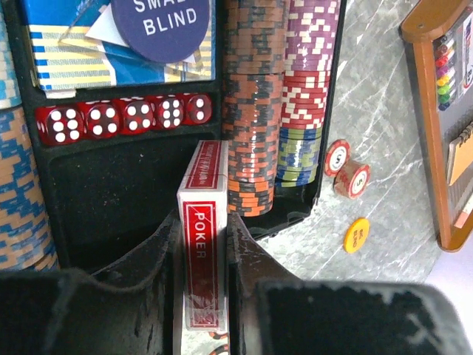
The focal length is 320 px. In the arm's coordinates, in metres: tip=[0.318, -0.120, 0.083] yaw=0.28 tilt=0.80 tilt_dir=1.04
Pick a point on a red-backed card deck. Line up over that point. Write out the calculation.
Red-backed card deck: pixel (202, 192)
Where the gripper would land: (147, 174)
Error right in the image ~ -0.016 m (measured parallel to the ground, though from here the point appears right of the landing spot)
Error up in the image ~ 0.023 m (measured parallel to the ground, though from here the point appears below the landing spot)
Image right, in the arm's axes = (cos(yaw), sin(yaw)) = (cos(0.28), sin(0.28)) = (0.961, 0.276)
Image up, in the arm's axes = (-sin(yaw), cos(yaw)) = (-0.276, 0.961)
Move = error right * image right + error up * image up = -0.016 * (0.961, 0.276) + 0.023 * (-0.276, 0.961) = (-0.022, 0.018) m
New position = tip + move = (0.318, -0.120) + (-0.022, 0.018) = (0.296, -0.102) m
Distance to move = sqrt((-0.022)**2 + 0.018**2) = 0.028 m
Lined up before the move (within 0.02 m)? 0.028 >= 0.02, so no
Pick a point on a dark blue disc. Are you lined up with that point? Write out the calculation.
Dark blue disc: pixel (161, 25)
Where the gripper would land: (147, 174)
Error right in the image ~ -0.001 m
Error up in the image ~ 0.084 m
Image right, in the arm's axes = (cos(yaw), sin(yaw)) = (cos(0.28), sin(0.28)) = (0.961, 0.276)
Image up, in the arm's axes = (-sin(yaw), cos(yaw)) = (-0.276, 0.961)
Move = error right * image right + error up * image up = -0.001 * (0.961, 0.276) + 0.084 * (-0.276, 0.961) = (-0.024, 0.080) m
New position = tip + move = (0.318, -0.120) + (-0.024, 0.080) = (0.294, -0.040) m
Distance to move = sqrt((-0.024)**2 + 0.080**2) = 0.084 m
Lined up (within 0.02 m)? 0.084 >= 0.02, so no
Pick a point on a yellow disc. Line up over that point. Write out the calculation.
Yellow disc: pixel (359, 229)
Where the gripper would land: (147, 174)
Error right in the image ~ 0.281 m
Error up in the image ~ -0.136 m
Image right, in the arm's axes = (cos(yaw), sin(yaw)) = (cos(0.28), sin(0.28)) = (0.961, 0.276)
Image up, in the arm's axes = (-sin(yaw), cos(yaw)) = (-0.276, 0.961)
Move = error right * image right + error up * image up = 0.281 * (0.961, 0.276) + (-0.136) * (-0.276, 0.961) = (0.308, -0.053) m
New position = tip + move = (0.318, -0.120) + (0.308, -0.053) = (0.626, -0.173) m
Distance to move = sqrt(0.308**2 + (-0.053)**2) = 0.313 m
Lined up before the move (within 0.02 m)? 0.313 >= 0.02, so no
